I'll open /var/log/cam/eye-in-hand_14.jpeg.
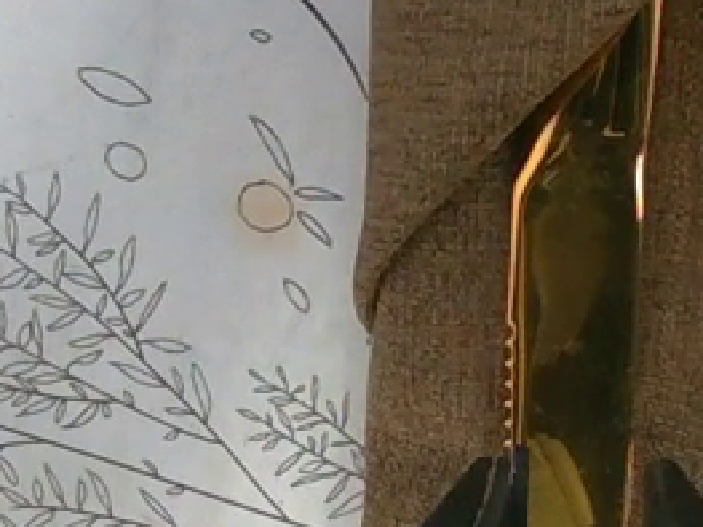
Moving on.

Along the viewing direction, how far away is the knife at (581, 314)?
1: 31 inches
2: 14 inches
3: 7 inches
3: 7 inches
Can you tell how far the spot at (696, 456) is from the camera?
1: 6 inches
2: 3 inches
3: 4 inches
1: 6 inches
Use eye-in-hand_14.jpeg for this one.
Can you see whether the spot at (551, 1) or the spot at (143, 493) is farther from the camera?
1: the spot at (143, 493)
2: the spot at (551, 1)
1: the spot at (143, 493)
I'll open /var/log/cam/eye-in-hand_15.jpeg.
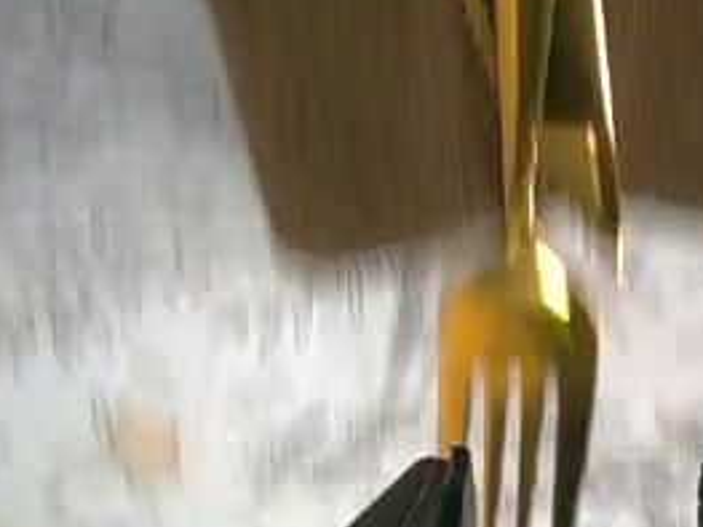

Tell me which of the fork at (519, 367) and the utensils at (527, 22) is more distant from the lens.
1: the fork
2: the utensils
1: the fork
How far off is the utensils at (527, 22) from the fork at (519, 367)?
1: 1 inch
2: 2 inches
2: 2 inches
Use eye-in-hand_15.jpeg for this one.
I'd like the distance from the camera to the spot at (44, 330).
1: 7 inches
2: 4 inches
1: 7 inches
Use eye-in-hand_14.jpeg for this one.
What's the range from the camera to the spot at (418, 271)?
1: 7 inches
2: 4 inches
1: 7 inches
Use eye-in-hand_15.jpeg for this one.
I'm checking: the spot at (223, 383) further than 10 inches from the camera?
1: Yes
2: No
2: No
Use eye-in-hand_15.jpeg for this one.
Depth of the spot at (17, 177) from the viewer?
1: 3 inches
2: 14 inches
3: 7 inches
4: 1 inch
3: 7 inches
